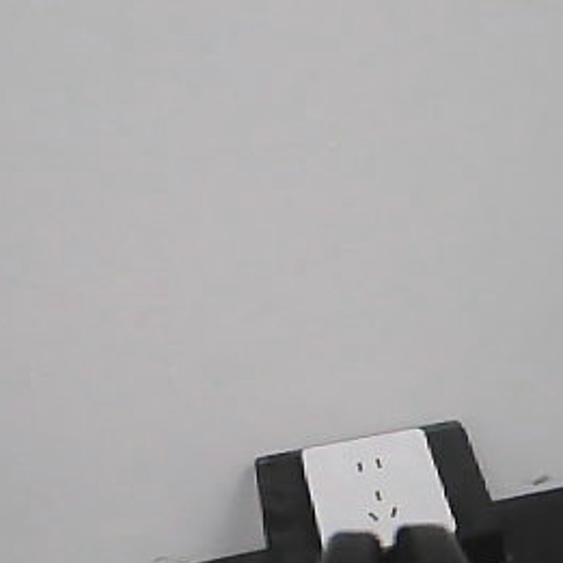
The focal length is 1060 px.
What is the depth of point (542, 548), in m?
0.699
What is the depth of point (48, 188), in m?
0.653
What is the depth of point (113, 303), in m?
0.681
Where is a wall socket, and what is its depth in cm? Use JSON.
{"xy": [372, 488], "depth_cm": 69.4}
